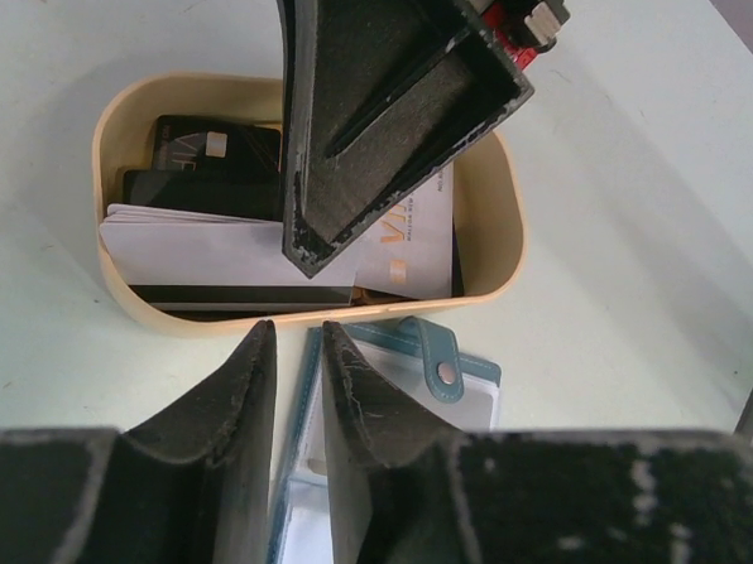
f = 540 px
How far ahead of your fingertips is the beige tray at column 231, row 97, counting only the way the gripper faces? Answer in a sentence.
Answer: Along the gripper's pointing direction, the beige tray lies ahead of the fingertips by 4.7in.
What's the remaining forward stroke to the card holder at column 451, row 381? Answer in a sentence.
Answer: The gripper's remaining advance to be level with the card holder is 1.3in.
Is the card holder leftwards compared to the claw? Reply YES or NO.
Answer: NO
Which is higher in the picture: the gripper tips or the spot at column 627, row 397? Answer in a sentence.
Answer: In the picture, the gripper tips appear higher than the spot at column 627, row 397.
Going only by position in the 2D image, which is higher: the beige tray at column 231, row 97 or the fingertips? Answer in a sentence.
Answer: In the 2D image, the beige tray at column 231, row 97 appears higher than the fingertips.
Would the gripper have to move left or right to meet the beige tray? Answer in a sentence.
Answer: The lateral correction needed for the beige tray is to the left.
